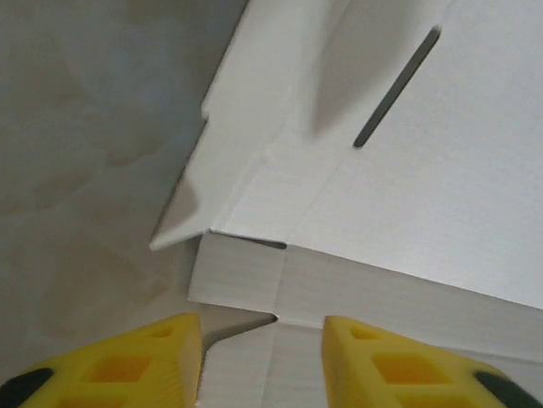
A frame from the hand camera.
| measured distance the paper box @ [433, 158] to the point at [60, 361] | 133 millimeters |
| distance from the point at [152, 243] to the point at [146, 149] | 31 millimeters |
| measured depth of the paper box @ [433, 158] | 140 millimeters |
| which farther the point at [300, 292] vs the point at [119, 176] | The point at [300, 292] |
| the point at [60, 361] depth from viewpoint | 66 millimeters |
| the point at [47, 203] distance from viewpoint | 107 millimeters |
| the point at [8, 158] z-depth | 103 millimeters |
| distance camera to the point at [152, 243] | 120 millimeters |
